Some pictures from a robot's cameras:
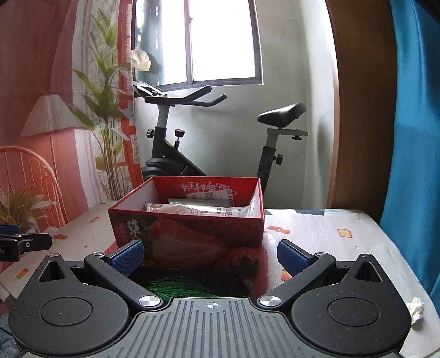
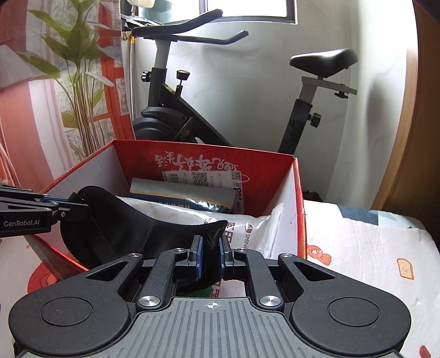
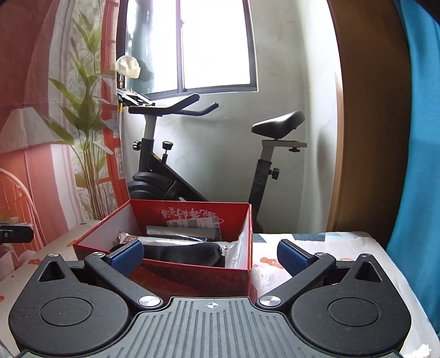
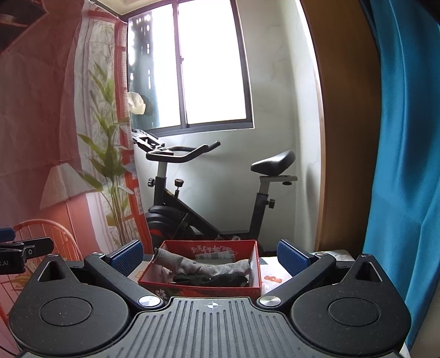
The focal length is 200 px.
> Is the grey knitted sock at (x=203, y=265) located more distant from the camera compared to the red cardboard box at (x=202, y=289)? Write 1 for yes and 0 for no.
1
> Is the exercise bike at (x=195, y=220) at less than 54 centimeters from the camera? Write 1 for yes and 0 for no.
0
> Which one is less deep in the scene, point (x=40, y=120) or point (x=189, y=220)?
point (x=40, y=120)
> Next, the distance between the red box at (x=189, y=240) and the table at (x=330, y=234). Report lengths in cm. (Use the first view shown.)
36.9
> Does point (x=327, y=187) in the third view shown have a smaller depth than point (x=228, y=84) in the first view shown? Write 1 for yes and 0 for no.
1
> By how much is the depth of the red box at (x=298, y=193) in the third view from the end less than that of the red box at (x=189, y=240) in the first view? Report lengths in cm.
17.3
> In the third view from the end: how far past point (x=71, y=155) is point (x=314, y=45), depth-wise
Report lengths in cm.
13.1
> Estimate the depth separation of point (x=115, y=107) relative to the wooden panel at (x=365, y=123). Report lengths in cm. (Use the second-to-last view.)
35.8
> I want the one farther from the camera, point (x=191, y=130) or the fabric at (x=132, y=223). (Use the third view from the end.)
point (x=191, y=130)
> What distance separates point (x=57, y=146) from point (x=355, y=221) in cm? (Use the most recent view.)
114.2
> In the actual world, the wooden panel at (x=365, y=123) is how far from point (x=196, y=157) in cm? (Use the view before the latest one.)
95.9
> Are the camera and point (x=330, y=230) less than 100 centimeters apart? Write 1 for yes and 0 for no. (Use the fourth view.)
1
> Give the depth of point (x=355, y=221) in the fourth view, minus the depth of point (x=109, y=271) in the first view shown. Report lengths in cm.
61.0
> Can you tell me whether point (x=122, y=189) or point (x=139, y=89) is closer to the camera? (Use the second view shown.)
point (x=122, y=189)
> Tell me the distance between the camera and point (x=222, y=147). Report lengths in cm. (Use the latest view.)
133.1
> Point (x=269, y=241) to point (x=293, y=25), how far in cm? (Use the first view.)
127.7
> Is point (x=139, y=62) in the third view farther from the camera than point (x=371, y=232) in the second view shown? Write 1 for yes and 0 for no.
1
